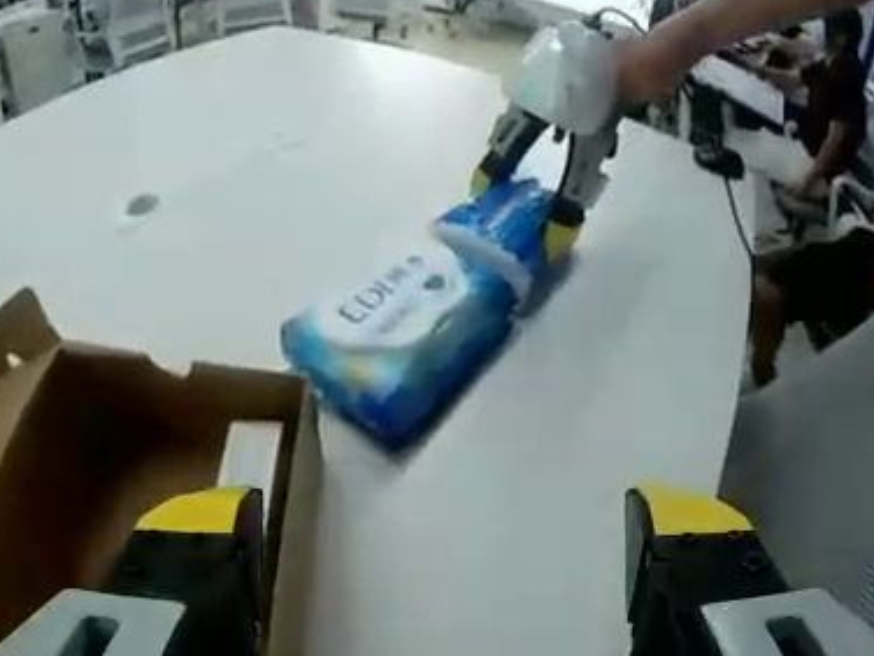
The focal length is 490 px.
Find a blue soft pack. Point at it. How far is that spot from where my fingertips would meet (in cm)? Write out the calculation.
Where the fingertips would meet: pixel (423, 475), depth ≈ 12.4 cm
Blue soft pack: pixel (398, 343), depth ≈ 28.1 cm
Ahead = object depth - fingertip depth = 28.1 - 12.4 = 15.7 cm
Right of the fingertips ≈ -1.7 cm
Down from the fingertips ≈ -1.7 cm
Straight-line distance = √(ahead² + right² + down²) = √(15.7² + (-1.7)² + (-1.7)²) = 15.9 cm
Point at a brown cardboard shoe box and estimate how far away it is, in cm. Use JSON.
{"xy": [43, 440], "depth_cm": 19.4}
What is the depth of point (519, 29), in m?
4.067
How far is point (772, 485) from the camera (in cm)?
27.8
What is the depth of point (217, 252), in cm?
42.1
